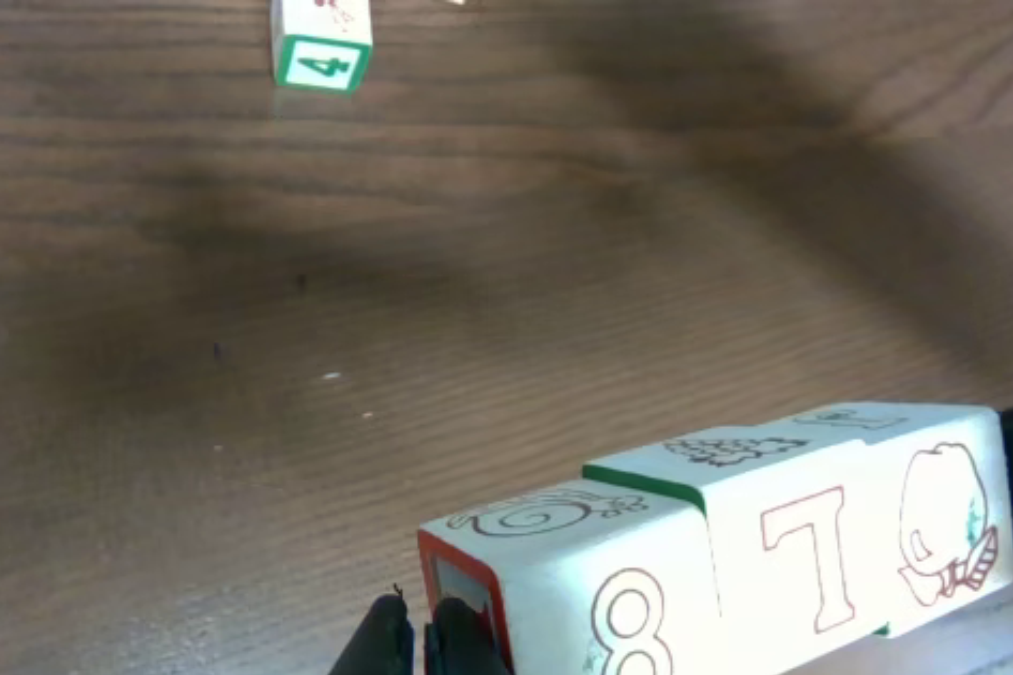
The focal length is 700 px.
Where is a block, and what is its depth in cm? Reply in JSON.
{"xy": [313, 54], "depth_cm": 23.7}
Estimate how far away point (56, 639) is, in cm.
19.6
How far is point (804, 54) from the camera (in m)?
0.350
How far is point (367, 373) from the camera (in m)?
0.242
